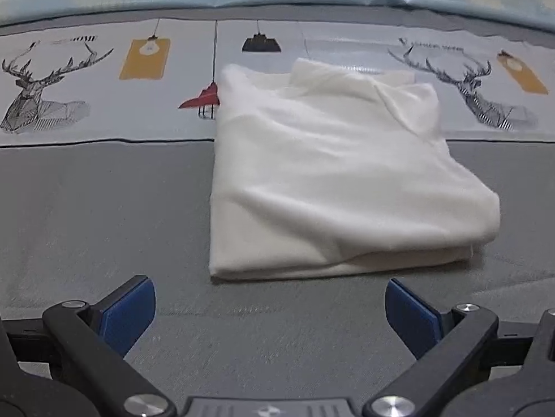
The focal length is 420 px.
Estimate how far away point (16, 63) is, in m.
0.541
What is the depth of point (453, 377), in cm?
6.8
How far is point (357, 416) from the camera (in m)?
0.059
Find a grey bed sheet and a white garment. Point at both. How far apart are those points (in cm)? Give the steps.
Grey bed sheet: at (21, 230), depth ≈ 33.6 cm
White garment: at (339, 177), depth ≈ 34.8 cm
Difference across the image ≈ 28.9 cm
Depth difference = 34.8 − 33.6 = 1.2 cm
Straight-line distance = √(difference across the image² + depth difference²) = √(28.9² + 1.2²) = 28.9 cm
